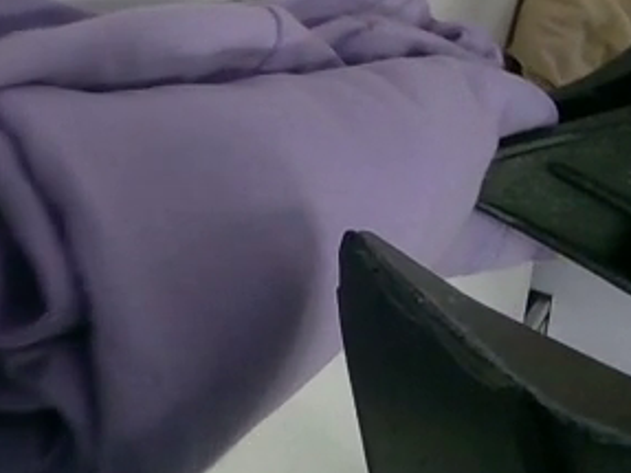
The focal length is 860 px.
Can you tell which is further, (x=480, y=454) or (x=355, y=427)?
(x=355, y=427)

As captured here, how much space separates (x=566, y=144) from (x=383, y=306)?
0.630ft

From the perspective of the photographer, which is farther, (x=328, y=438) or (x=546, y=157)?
(x=328, y=438)

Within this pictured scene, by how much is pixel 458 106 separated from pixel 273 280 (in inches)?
4.12

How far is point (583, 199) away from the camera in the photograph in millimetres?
308

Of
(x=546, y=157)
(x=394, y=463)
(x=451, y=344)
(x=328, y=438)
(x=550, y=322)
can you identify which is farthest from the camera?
(x=550, y=322)

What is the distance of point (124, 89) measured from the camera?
15.6 centimetres

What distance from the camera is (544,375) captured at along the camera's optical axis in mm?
92

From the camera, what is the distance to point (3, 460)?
139 millimetres

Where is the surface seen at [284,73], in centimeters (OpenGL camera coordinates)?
(-0.7, 3.7, -19.7)

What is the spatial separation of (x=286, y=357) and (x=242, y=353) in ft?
0.048

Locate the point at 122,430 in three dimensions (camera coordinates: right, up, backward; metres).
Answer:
(-0.030, -0.030, -0.132)

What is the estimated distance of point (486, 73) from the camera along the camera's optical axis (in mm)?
269

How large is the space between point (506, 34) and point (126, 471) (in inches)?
15.26

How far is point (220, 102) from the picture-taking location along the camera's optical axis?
16.4 centimetres

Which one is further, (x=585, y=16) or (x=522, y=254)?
(x=585, y=16)

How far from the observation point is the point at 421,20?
299 mm

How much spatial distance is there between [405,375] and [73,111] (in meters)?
0.066

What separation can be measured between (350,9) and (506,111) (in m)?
0.059

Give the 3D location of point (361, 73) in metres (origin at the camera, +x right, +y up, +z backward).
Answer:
(0.011, 0.041, -0.217)

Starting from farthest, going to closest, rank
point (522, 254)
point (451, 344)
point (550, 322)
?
1. point (550, 322)
2. point (522, 254)
3. point (451, 344)

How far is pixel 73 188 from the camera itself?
0.128 meters

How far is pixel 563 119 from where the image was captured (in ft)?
1.027
